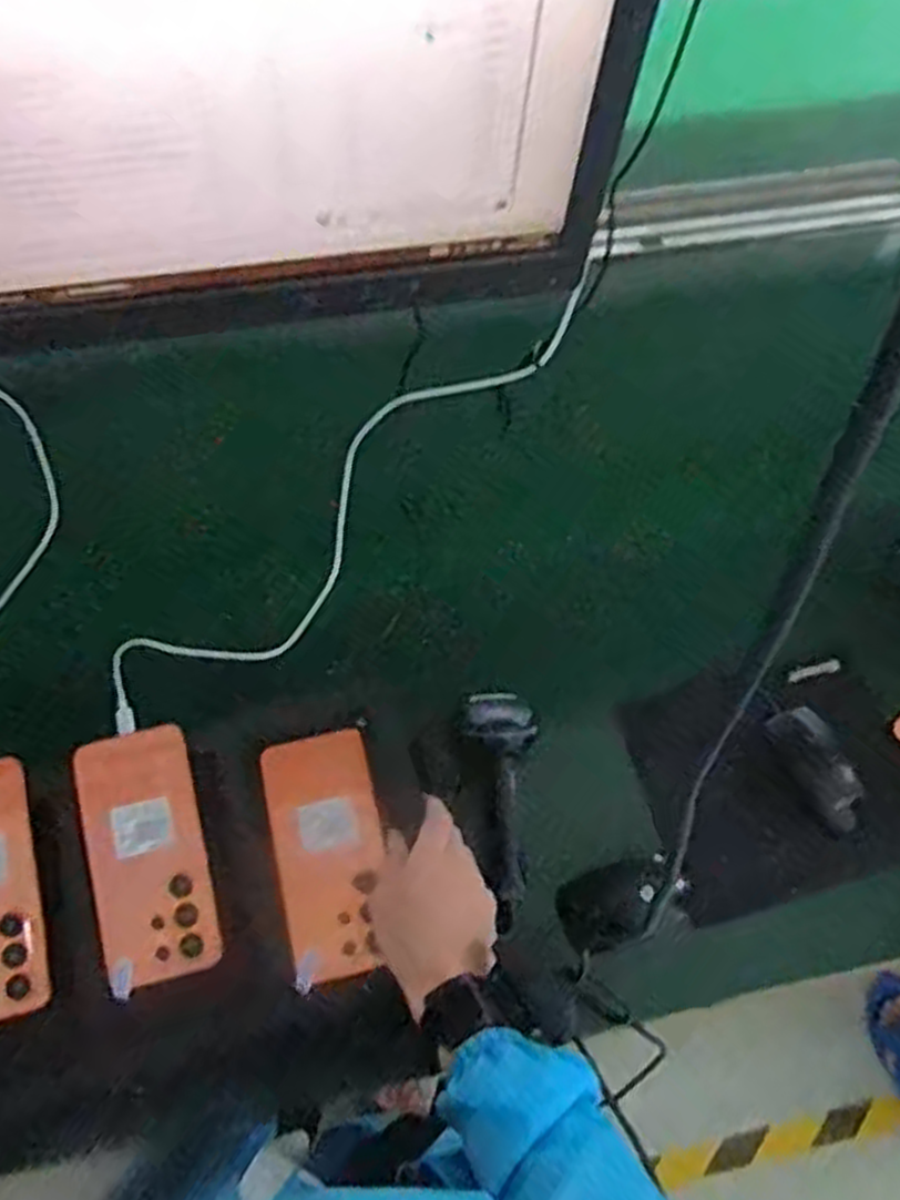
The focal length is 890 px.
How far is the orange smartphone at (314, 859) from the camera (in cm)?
63.3
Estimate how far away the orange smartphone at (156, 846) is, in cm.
62.3
